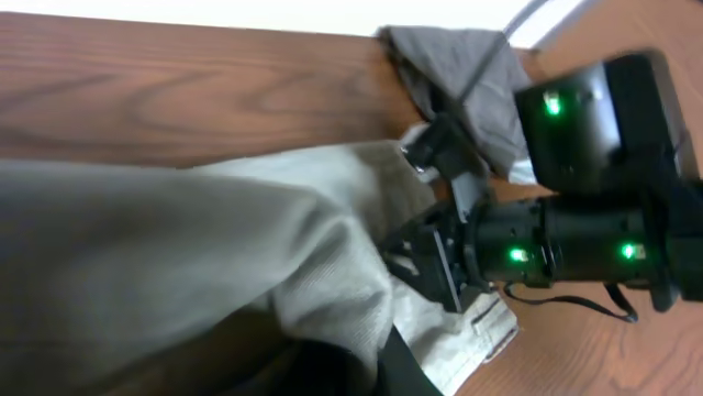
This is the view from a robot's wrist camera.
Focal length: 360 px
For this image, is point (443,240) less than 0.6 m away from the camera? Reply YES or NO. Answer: YES
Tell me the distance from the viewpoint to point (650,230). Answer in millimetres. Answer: 174
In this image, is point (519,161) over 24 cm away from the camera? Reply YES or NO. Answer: YES
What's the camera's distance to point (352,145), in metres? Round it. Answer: 0.35
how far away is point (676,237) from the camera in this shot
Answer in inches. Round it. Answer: 7
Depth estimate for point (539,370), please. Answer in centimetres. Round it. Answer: 38
